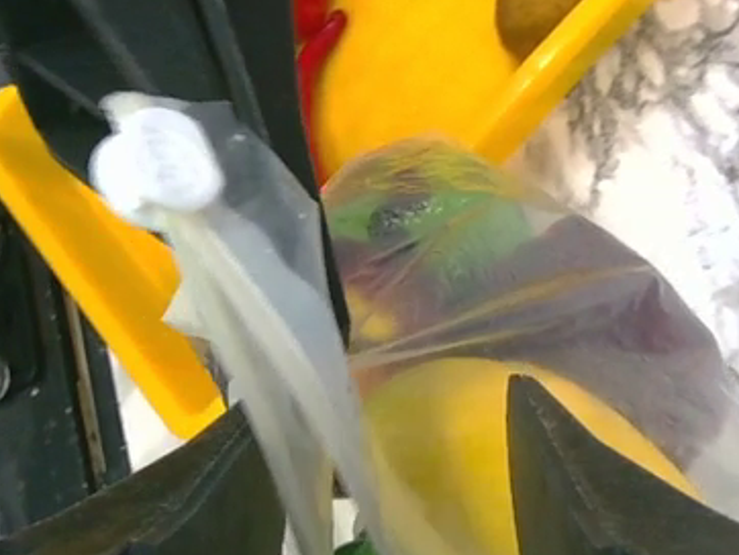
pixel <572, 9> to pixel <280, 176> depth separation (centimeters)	22.4
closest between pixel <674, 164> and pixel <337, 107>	pixel <674, 164>
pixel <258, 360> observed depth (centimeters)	12.8
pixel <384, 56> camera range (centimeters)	44.3
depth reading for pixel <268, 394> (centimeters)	13.1
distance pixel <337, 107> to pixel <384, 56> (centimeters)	3.8
